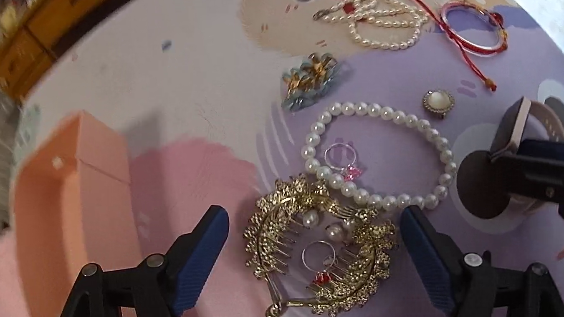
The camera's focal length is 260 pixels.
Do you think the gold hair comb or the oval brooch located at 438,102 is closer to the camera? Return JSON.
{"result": "gold hair comb"}
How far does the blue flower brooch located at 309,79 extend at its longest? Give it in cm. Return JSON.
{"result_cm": 3.7}
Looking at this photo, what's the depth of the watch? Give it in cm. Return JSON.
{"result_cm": 13.3}
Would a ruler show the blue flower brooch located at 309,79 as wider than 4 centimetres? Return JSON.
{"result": false}
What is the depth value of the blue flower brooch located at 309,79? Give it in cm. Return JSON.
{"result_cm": 14.2}
